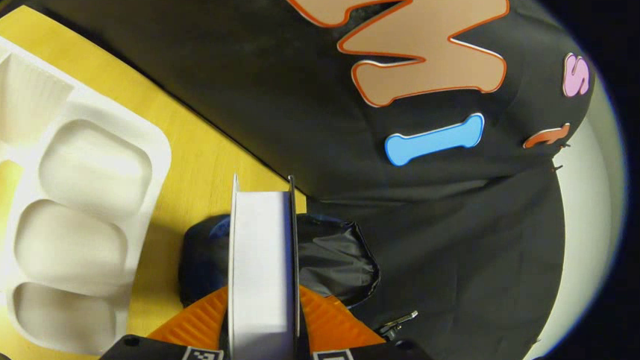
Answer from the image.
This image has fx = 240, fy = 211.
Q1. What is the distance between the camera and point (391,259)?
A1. Seen from the camera, point (391,259) lies at a depth of 37.0 inches.

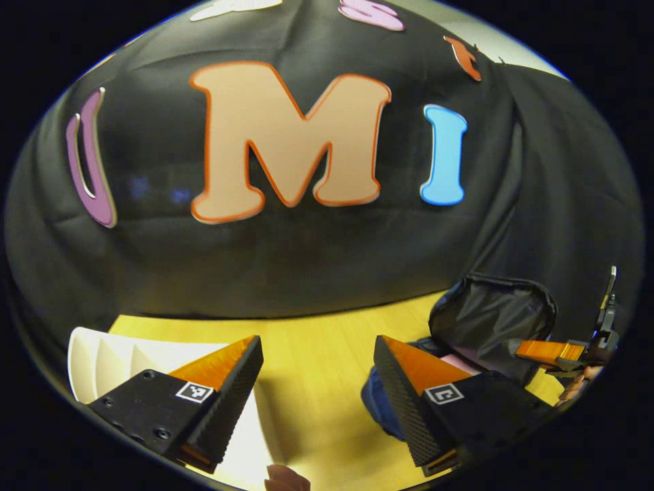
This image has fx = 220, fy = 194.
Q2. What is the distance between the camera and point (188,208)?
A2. Seen from the camera, point (188,208) lies at a depth of 12.6 inches.

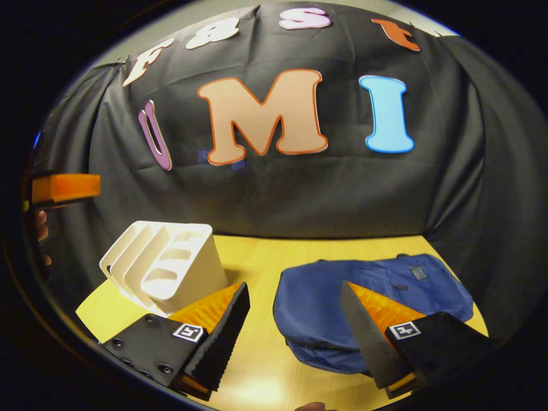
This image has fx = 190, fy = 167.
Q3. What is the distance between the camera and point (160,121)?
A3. Seen from the camera, point (160,121) lies at a depth of 18.7 inches.

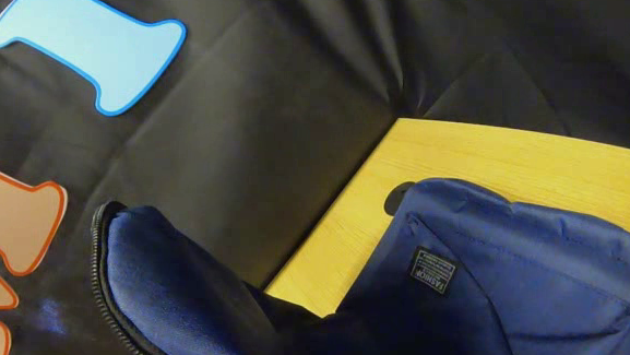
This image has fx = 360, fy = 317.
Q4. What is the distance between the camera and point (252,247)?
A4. Seen from the camera, point (252,247) lies at a depth of 19.9 inches.

